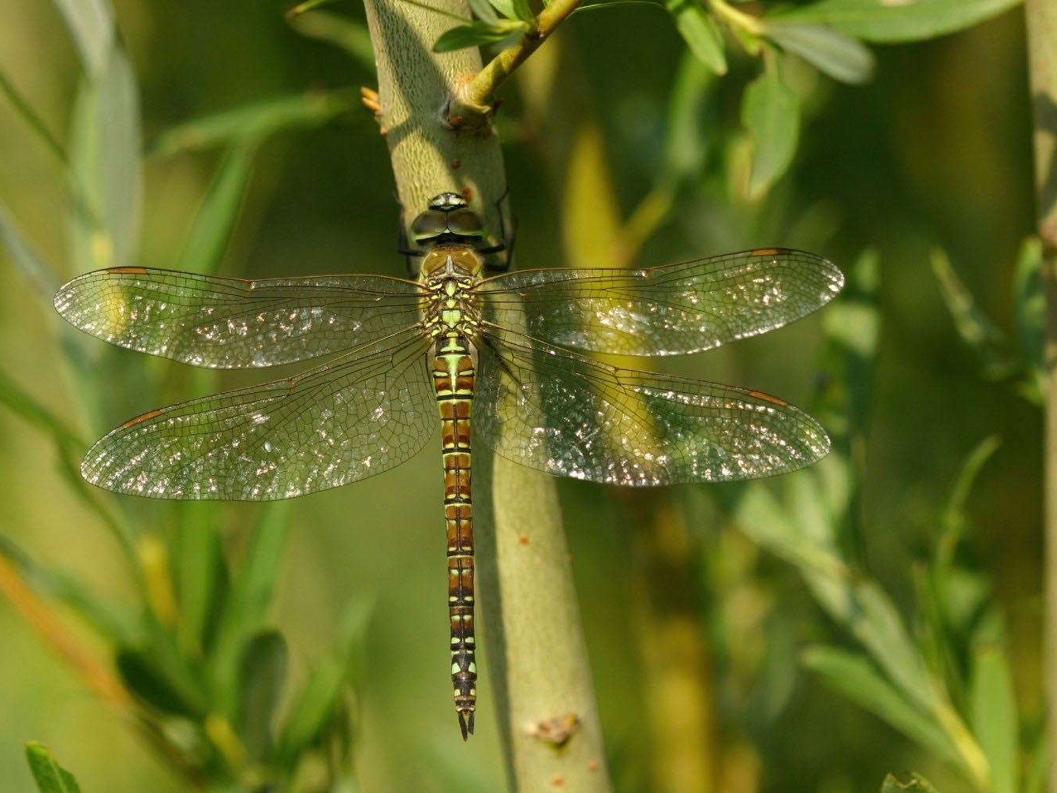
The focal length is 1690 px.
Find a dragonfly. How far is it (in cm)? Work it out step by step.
Position in the image: (453, 382)
Endpoints: (74, 325), (812, 420)
Apparent size = sqrt((812 - 74)^2 + (420 - 325)^2) = 744 px
Physical size ≈ 9.1 cm
Depth = focal length * physical size / apparent size = 1690 * 9.1 / 744 = 20.7 cm
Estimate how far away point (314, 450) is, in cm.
21.2
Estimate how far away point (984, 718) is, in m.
0.18
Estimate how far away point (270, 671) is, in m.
0.18
